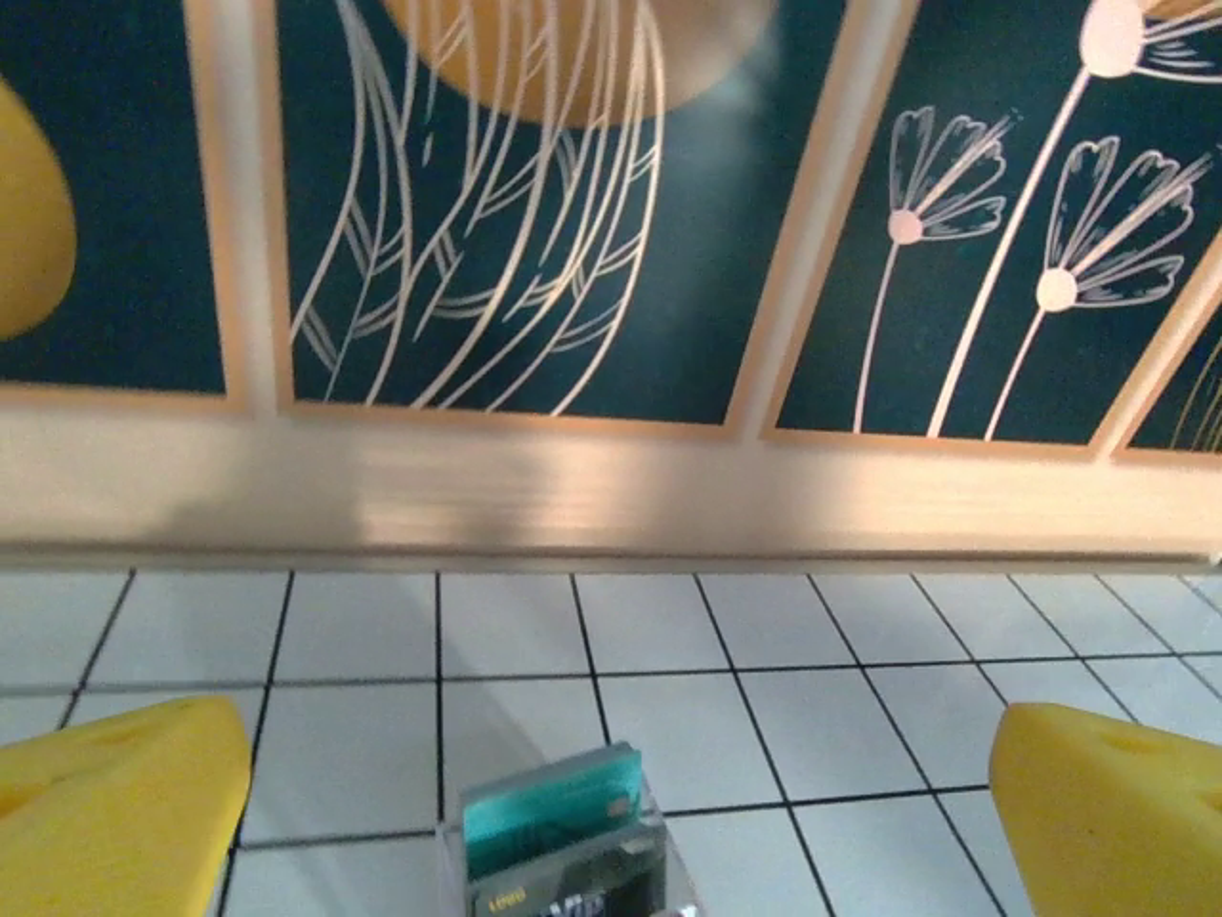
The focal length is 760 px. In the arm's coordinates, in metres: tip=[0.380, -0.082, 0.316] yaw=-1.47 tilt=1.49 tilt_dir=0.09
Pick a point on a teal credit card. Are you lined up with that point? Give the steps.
Teal credit card: at (554, 803)
Going straight down, the gripper lands: below the picture
Error right in the picture ~ 0.018 m
Error up in the picture ~ 0.151 m
Picture right, in the arm's axes = (cos(yaw), sin(yaw)) = (cos(-1.47), sin(-1.47)) = (0.101, -0.995)
Picture up, in the arm's axes = (-sin(yaw), cos(yaw)) = (0.995, 0.101)
Move = error right * picture right + error up * picture up = 0.018 * (0.101, -0.995) + 0.151 * (0.995, 0.101) = (0.152, -0.003) m
New position = tip + move = (0.380, -0.082) + (0.152, -0.003) = (0.532, -0.085) m
Distance to move = sqrt(0.152**2 + (-0.003)**2) = 0.152 m
Lined up (within 0.02 m)? 0.152 >= 0.02, so no
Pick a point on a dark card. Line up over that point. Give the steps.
Dark card: at (573, 883)
Going straight down, the gripper lands: below the picture
Error right in the picture ~ 0.030 m
Error up in the picture ~ 0.122 m
Picture right, in the arm's axes = (cos(yaw), sin(yaw)) = (cos(-1.47), sin(-1.47)) = (0.101, -0.995)
Picture up, in the arm's axes = (-sin(yaw), cos(yaw)) = (0.995, 0.101)
Move = error right * picture right + error up * picture up = 0.030 * (0.101, -0.995) + 0.122 * (0.995, 0.101) = (0.124, -0.018) m
New position = tip + move = (0.380, -0.082) + (0.124, -0.018) = (0.504, -0.100) m
Distance to move = sqrt(0.124**2 + (-0.018)**2) = 0.125 m
Lined up to begin with (within 0.02 m)? 0.125 >= 0.02, so no
